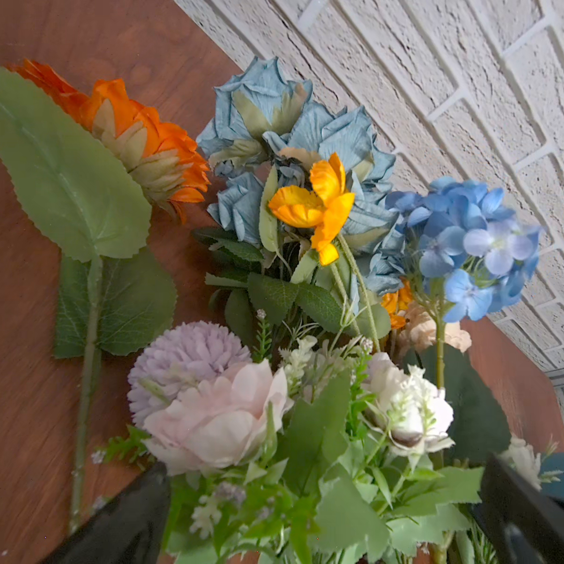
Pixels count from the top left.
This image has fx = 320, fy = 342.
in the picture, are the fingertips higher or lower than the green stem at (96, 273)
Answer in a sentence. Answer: The fingertips are lower in the picture.
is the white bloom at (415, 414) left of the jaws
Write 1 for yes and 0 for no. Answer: 0
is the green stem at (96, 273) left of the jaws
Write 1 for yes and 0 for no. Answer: 1
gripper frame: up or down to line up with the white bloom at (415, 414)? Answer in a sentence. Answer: In the gripper frame, pointing straight at the white bloom at (415, 414) requires the gripper to move down.
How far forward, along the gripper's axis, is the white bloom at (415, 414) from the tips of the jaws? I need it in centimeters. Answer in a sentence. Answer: The fingertips would come level with the white bloom at (415, 414) after a forward move of 5.4 centimeters.
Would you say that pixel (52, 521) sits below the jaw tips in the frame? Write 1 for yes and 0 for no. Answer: 1.
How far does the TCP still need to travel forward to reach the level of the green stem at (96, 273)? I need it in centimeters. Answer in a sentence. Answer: Counting only the direction the gripper points, the green stem at (96, 273) is ahead of the jaw tips by 9.6 centimeters.
